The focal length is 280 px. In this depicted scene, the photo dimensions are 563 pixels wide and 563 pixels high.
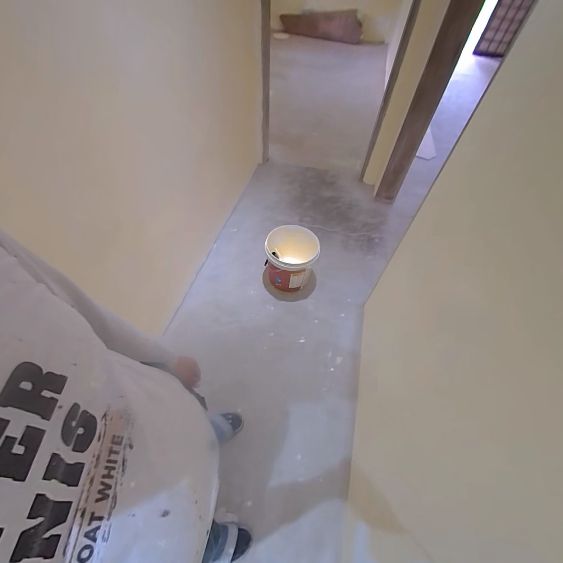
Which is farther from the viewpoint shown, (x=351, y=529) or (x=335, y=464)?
(x=335, y=464)

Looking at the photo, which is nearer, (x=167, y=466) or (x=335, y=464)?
(x=167, y=466)

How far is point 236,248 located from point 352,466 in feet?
4.475

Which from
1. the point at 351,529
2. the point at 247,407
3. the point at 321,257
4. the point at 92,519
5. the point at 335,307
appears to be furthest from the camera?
the point at 321,257

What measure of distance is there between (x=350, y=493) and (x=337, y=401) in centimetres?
36.0

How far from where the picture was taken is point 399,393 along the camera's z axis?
140.8cm

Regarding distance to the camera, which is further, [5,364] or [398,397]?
[398,397]

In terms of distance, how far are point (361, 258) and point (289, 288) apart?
561mm

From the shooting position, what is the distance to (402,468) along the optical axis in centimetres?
112.8

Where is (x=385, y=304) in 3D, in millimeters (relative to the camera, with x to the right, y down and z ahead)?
(588, 131, 1553)

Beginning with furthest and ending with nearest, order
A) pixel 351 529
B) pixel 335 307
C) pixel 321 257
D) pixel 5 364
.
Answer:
pixel 321 257 → pixel 335 307 → pixel 351 529 → pixel 5 364

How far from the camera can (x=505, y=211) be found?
3.562 ft

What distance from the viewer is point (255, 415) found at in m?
1.314

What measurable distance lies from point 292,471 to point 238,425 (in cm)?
29.4

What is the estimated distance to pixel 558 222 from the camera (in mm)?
1019

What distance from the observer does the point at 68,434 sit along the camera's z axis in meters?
0.201

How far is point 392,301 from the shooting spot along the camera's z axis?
153.7 cm

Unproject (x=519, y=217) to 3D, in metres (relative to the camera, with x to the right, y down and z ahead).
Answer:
(0.928, -0.249, 1.077)

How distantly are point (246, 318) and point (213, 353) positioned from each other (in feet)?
0.872

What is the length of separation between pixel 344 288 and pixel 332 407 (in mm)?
672

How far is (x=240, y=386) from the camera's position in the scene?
140.3 centimetres

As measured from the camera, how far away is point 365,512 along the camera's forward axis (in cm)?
104.2

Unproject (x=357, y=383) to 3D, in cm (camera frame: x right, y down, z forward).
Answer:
(38.4, 52.0, 140.1)
